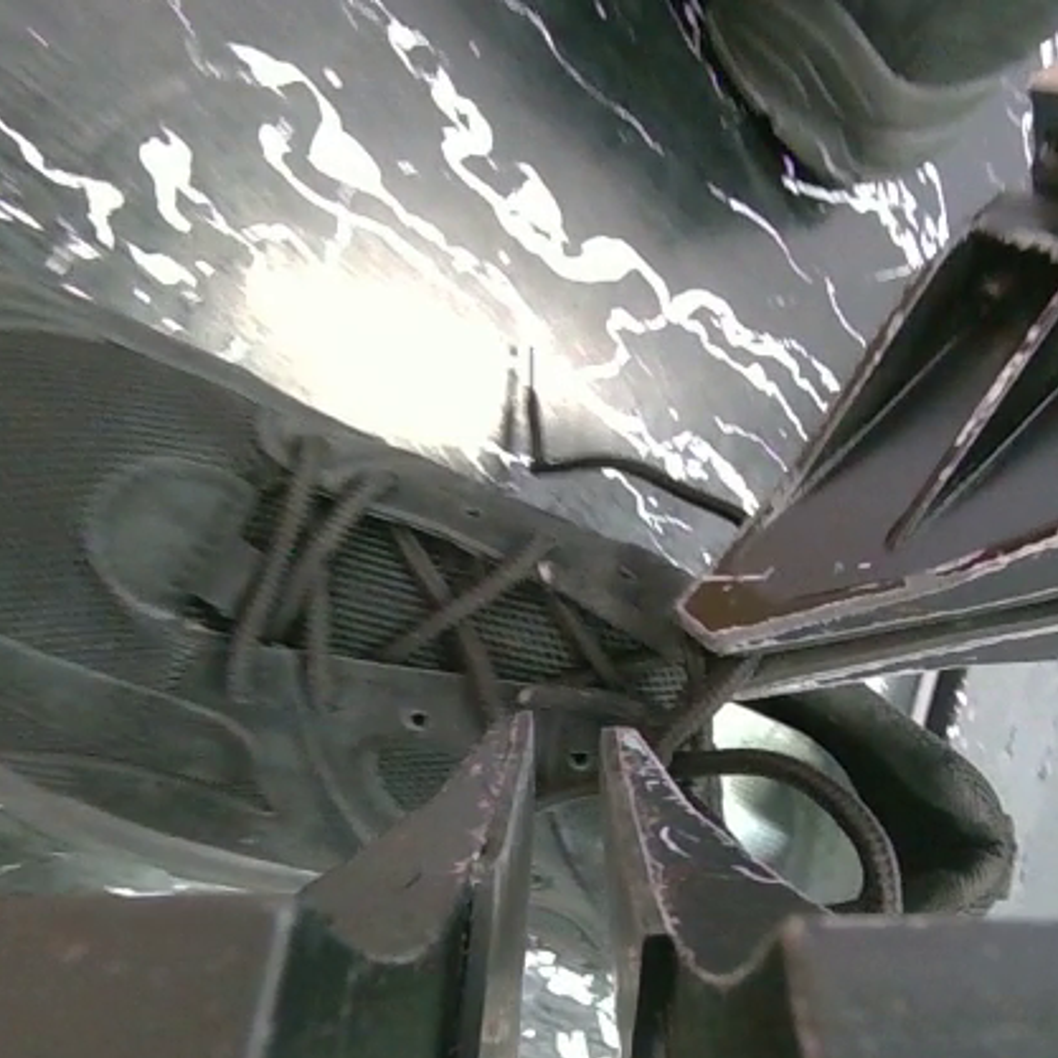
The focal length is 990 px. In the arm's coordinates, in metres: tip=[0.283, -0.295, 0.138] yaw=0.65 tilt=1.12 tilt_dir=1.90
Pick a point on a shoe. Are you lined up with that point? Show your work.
Shoe: pixel (105, 594)
Where the gripper would land if lowered vertically: (309, 753)
Gap right in the picture: about -0.059 m
Gap up in the picture: about 0.025 m
Picture right, in the arm's axes = (cos(yaw), sin(yaw)) = (cos(0.65), sin(0.65)) = (0.796, 0.605)
Picture up, in the arm's axes = (-sin(yaw), cos(yaw)) = (-0.605, 0.796)
Move = gap right * picture right + gap up * picture up = -0.059 * (0.796, 0.605) + 0.025 * (-0.605, 0.796) = (-0.062, -0.016) m
New position = tip + move = (0.283, -0.295) + (-0.062, -0.016) = (0.221, -0.311) m
Distance to move = sqrt((-0.062)^2 + (-0.016)^2) = 0.064 m
Lined up (within 0.02 m)? 0.064 >= 0.02, so no
